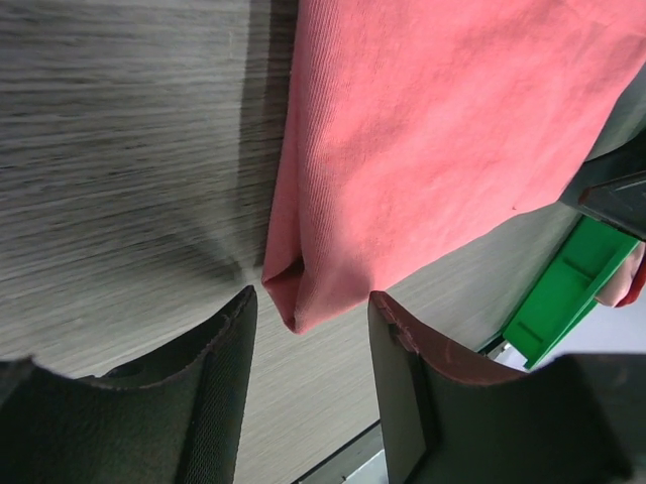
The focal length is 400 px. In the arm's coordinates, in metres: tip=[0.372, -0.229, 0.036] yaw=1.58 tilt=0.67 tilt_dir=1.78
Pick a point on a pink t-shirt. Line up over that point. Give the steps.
Pink t-shirt: at (445, 118)
Spot straight below the gripper: (315, 292)
Gap right in the image ≈ 0.060 m
Gap up in the image ≈ 0.052 m
Image right, in the arm's axes = (cos(yaw), sin(yaw)) = (cos(1.58), sin(1.58)) = (-0.009, 1.000)
Image up, in the arm's axes = (-sin(yaw), cos(yaw)) = (-1.000, -0.009)
Move = gap right × image right + gap up × image up = 0.060 × (-0.009, 1.000) + 0.052 × (-1.000, -0.009) = (-0.053, 0.060) m
Goal = tip + move = (0.372, -0.229) + (-0.053, 0.060) = (0.319, -0.169) m
Distance to move = √((-0.053)² + 0.060²) = 0.080 m
Already lined up (within 0.02 m)? 0.080 ≥ 0.02, so no
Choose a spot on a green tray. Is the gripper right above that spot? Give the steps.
Green tray: at (596, 249)
Spot straight below the gripper: (315, 292)
Gap right in the image ≈ 0.401 m
Gap up in the image ≈ -0.199 m, after correcting for the viewing angle (in raw pixels, the point is above the landing spot)
Image right, in the arm's axes = (cos(yaw), sin(yaw)) = (cos(1.58), sin(1.58)) = (-0.009, 1.000)
Image up, in the arm's axes = (-sin(yaw), cos(yaw)) = (-1.000, -0.009)
Move = gap right × image right + gap up × image up = 0.401 × (-0.009, 1.000) + (-0.199) × (-1.000, -0.009) = (0.195, 0.403) m
Goal = tip + move = (0.372, -0.229) + (0.195, 0.403) = (0.567, 0.174) m
Distance to move = √(0.195² + 0.403²) = 0.448 m
Lined up (within 0.02 m)? 0.448 ≥ 0.02, so no
